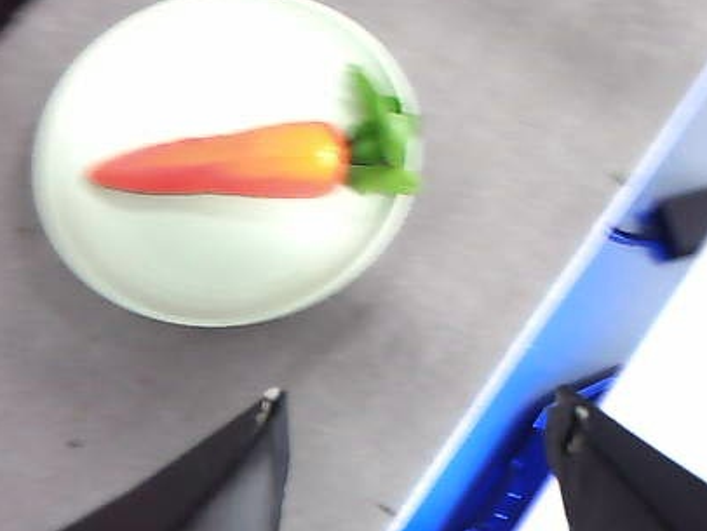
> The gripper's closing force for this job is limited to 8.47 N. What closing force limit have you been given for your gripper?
8.47 N.
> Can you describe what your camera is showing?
A toy-like orange carrot with a green top lies on a pale round plate on a grey surface, with a blue and white object to the right and dark gripper fingers at the bottom.
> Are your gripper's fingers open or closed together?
The gripper's fingers are open, with a wide gap between them.
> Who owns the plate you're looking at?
I can't tell from the photo.
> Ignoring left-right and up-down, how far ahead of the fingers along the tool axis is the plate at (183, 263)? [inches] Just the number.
11.0
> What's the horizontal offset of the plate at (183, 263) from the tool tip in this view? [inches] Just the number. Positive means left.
5.0
